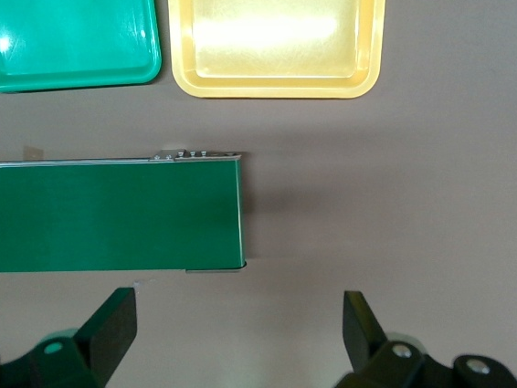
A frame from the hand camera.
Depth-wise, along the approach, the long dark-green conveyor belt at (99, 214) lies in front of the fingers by 29.7 centimeters.
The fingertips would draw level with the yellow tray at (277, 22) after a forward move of 32.2 centimeters.
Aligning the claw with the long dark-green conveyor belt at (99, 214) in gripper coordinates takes 20.5 centimeters to the left and 3.3 centimeters down.
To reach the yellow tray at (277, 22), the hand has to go right.
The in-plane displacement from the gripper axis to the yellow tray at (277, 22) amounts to 2.8 centimeters to the right and 21.7 centimeters up.
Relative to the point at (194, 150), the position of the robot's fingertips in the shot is lower.
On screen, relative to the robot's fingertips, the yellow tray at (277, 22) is higher.
